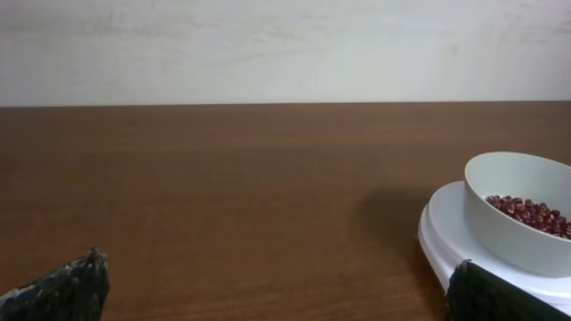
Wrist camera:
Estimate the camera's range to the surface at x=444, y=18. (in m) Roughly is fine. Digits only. 0.60
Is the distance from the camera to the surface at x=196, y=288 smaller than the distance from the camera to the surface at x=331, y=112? yes
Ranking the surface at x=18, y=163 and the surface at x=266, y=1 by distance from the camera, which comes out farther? surface at x=266, y=1
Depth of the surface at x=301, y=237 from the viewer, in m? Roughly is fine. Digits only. 0.36
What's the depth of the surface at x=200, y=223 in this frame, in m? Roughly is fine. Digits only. 0.37
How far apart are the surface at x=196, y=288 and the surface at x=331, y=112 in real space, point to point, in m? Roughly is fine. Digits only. 0.40
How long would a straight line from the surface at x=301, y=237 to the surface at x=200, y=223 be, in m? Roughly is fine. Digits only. 0.10
